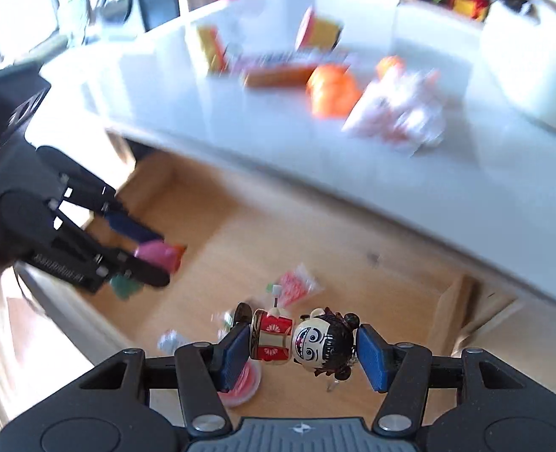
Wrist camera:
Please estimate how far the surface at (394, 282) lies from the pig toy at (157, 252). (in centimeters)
~25.0 centimetres
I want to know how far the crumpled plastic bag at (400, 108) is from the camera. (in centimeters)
The depth is 21.2 centimetres.
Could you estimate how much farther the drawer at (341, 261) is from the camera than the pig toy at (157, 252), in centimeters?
By about 11.9 centimetres.
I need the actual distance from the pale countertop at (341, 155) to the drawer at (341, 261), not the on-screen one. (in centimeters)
I get 16.0 centimetres.
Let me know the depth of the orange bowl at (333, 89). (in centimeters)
Roughly 24.4 centimetres.
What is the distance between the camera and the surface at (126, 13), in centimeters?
Approximately 151.4 centimetres.
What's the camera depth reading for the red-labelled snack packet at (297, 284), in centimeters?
The camera is 34.0 centimetres from the red-labelled snack packet at (297, 284).
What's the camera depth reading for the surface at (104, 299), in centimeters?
Around 34.1 centimetres.
